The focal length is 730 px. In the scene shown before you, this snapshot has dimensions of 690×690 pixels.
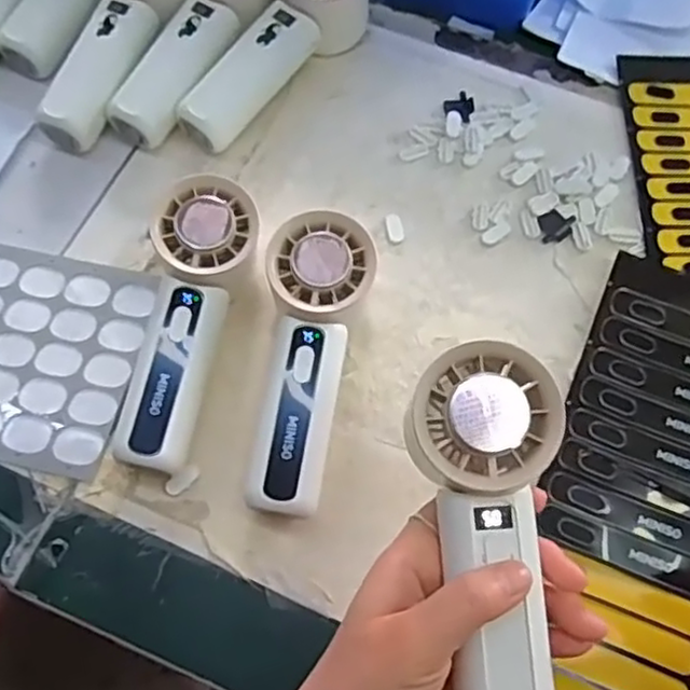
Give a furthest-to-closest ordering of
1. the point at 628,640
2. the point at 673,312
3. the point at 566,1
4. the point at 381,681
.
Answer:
the point at 566,1 > the point at 673,312 > the point at 628,640 > the point at 381,681

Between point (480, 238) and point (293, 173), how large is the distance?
12.6 centimetres

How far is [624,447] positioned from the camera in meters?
0.400

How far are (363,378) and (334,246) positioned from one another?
76mm

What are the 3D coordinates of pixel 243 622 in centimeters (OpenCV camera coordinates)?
(-5.1, 13.9, 35.6)

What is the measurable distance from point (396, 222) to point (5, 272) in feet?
0.787

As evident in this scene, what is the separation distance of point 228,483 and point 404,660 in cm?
16.2

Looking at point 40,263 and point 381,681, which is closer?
point 381,681

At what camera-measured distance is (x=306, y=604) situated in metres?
0.357

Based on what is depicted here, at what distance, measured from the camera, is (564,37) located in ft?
1.767

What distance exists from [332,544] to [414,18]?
383mm

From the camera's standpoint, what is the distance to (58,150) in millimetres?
491

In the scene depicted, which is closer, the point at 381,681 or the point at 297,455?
the point at 381,681

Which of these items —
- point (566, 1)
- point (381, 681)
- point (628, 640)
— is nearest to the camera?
point (381, 681)

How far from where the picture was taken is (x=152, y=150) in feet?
1.599

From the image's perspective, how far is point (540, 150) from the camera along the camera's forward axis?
19.13 inches

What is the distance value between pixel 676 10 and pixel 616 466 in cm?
35.0

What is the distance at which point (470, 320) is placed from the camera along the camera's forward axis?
0.431 meters

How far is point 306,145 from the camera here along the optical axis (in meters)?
0.490

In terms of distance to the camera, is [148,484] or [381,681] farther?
[148,484]

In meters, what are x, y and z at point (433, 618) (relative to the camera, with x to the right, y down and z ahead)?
(0.032, 0.097, 0.255)

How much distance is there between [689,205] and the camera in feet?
1.534

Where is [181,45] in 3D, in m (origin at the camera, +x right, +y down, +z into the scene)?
(-0.106, -0.192, 0.490)
